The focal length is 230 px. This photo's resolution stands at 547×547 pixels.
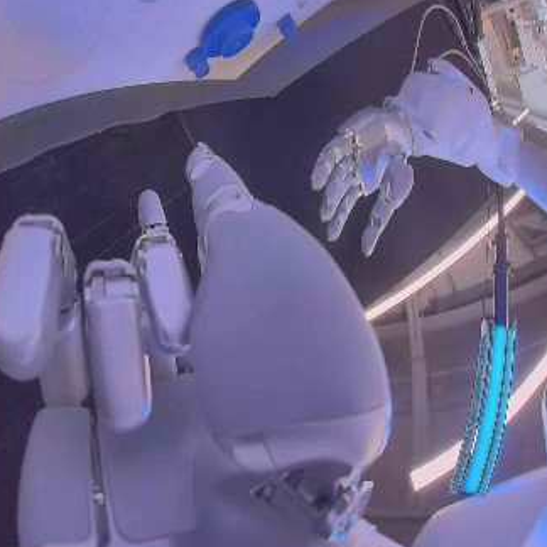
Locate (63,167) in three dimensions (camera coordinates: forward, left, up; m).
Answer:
(0.450, 0.612, 0.241)

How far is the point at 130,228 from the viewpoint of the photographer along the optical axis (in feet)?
2.126

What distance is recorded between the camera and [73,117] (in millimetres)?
122

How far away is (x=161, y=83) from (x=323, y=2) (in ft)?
0.750

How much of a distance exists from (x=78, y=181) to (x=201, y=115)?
0.553 meters

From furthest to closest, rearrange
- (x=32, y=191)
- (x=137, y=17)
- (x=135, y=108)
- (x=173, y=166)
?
1. (x=173, y=166)
2. (x=32, y=191)
3. (x=135, y=108)
4. (x=137, y=17)

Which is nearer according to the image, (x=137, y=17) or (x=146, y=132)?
(x=137, y=17)

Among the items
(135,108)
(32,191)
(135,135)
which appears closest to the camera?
(135,108)

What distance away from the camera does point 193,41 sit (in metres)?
0.153

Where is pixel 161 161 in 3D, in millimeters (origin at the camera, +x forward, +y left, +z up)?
(758, 422, 345)

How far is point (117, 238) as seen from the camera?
609 millimetres

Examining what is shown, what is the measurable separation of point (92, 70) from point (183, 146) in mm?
855

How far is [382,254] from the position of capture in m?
1.209

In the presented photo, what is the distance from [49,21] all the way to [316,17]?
1.128 feet

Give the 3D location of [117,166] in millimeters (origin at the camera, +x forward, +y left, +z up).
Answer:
(606, 514, 284)

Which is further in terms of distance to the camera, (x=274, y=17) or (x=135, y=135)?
(x=135, y=135)

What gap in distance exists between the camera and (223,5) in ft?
0.433

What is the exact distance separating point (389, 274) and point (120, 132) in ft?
4.671

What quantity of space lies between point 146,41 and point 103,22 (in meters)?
0.048

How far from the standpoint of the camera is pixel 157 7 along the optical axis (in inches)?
3.59

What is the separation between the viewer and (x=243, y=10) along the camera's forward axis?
0.140 meters

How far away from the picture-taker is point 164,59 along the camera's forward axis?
15.1cm

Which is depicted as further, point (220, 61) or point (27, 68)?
point (220, 61)
